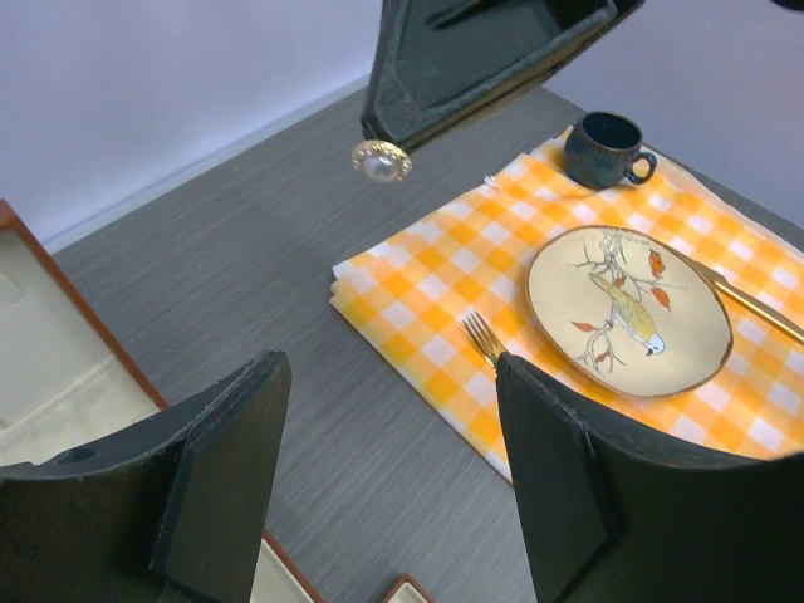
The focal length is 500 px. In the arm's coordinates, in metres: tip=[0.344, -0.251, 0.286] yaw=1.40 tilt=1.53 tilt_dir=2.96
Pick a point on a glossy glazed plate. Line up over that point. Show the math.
Glossy glazed plate: pixel (623, 307)
Where the gripper would land: (374, 547)
Gap right in the image ≈ 0.244 m
Gap up in the image ≈ 0.216 m
Image right, in the arm's axes = (cos(yaw), sin(yaw)) = (cos(1.40), sin(1.40)) = (0.170, 0.985)
Image up, in the arm's axes = (-sin(yaw), cos(yaw)) = (-0.985, 0.170)
Move = gap right * image right + gap up * image up = 0.244 * (0.170, 0.985) + 0.216 * (-0.985, 0.170) = (-0.171, 0.277) m
Goal = tip + move = (0.344, -0.251) + (-0.171, 0.277) = (0.173, 0.026) m
Distance to move = sqrt((-0.171)^2 + 0.277^2) = 0.326 m
Lined up to begin with (within 0.02 m)? 0.326 >= 0.02, so no
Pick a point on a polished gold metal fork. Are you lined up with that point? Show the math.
Polished gold metal fork: pixel (490, 346)
Where the gripper would land: (374, 547)
Gap right in the image ≈ 0.105 m
Gap up in the image ≈ 0.170 m
Image right, in the arm's axes = (cos(yaw), sin(yaw)) = (cos(1.40), sin(1.40)) = (0.170, 0.985)
Image up, in the arm's axes = (-sin(yaw), cos(yaw)) = (-0.985, 0.170)
Move = gap right * image right + gap up * image up = 0.105 * (0.170, 0.985) + 0.170 * (-0.985, 0.170) = (-0.150, 0.132) m
Goal = tip + move = (0.344, -0.251) + (-0.150, 0.132) = (0.194, -0.119) m
Distance to move = sqrt((-0.150)^2 + 0.132^2) = 0.200 m
Lined up (within 0.02 m)? 0.200 >= 0.02, so no
